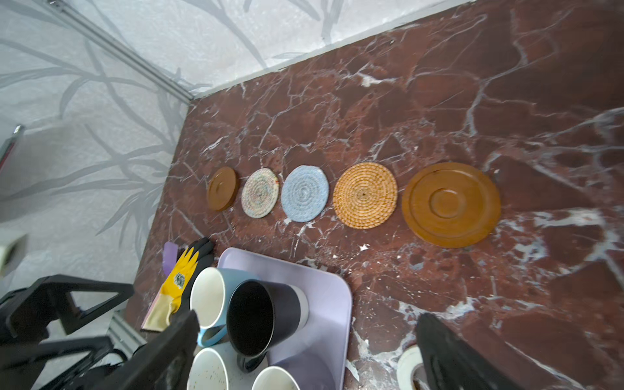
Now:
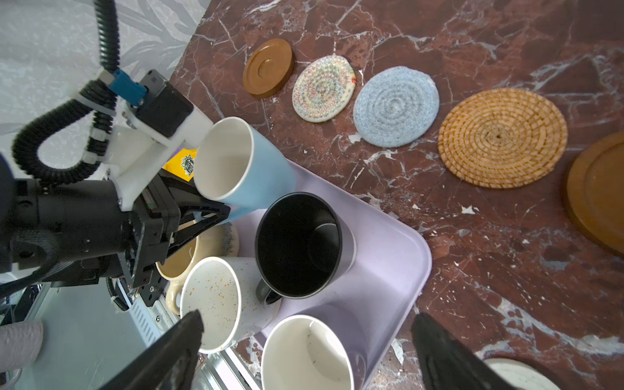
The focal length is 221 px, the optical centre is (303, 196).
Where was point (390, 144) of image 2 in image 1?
[308, 218]
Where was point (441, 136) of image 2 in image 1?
[335, 204]
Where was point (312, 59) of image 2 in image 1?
[249, 174]
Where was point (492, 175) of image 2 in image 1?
[368, 220]
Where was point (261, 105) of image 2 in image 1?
[223, 215]
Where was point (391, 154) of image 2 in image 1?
[311, 224]
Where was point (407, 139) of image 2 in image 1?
[317, 212]
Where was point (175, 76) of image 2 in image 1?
[158, 212]
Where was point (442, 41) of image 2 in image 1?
[319, 143]
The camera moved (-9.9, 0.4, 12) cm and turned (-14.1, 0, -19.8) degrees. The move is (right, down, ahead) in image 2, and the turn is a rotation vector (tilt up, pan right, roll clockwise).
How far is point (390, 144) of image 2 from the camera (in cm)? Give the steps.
Match in image 1: (308, 218)
Lens distortion: small
Without the rotation = (308, 218) rotated by (14.1, 0, 19.8) degrees = (310, 165)
Parallax in x = 310 - 390 = -80 px
Pixels from centre = 310 - 303 = 7 px
Depth = (focal length × move right - pixels from centre × move ahead) / parallax = (221 × (-9.9) - 7 × 12) / (-80) = (-2187.9 - 84) / (-80) = -2271.9 / (-80) = 28.4 cm
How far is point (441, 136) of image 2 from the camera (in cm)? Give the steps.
Match in image 1: (335, 204)
Lens distortion: small
Without the rotation = (335, 204) rotated by (14.1, 0, 19.8) degrees = (340, 161)
Parallax in x = 340 - 441 = -101 px
Pixels from centre = 340 - 303 = 37 px
Depth = (focal length × move right - pixels from centre × move ahead) / parallax = (221 × (-9.9) - 37 × 12) / (-101) = (-2187.9 - 444) / (-101) = -2631.9 / (-101) = 26.1 cm
